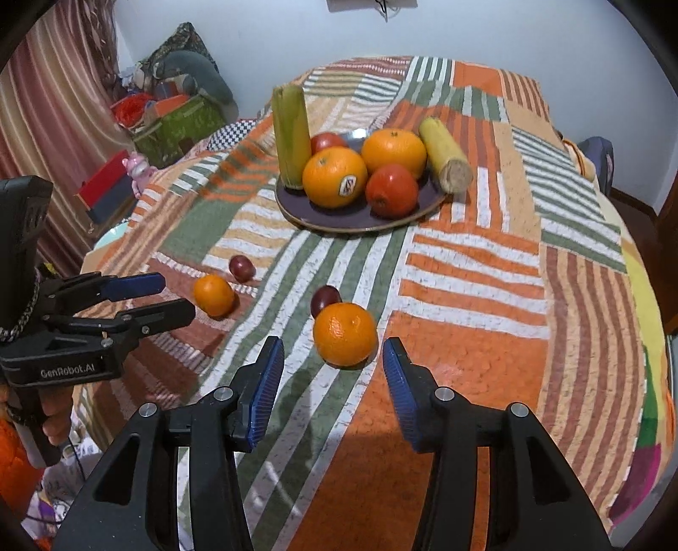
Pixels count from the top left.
Next: depth of point (x=377, y=124) minus depth of point (x=218, y=393). Use meters. Approximately 0.265 m.
I'm wondering how far point (x=245, y=79) is from point (x=446, y=272). Use meters. Straight line: 1.643 m.
Can you tell how far point (x=541, y=176) is from the camera? Use meters. It's 0.224 m away.
With point (x=439, y=289) as zero, what's the depth of point (x=268, y=90)? Use meters. Depth difference is 1.034 m.
How far is point (x=541, y=176) away from point (x=377, y=124)? Use meters. That's roughly 0.245 m.
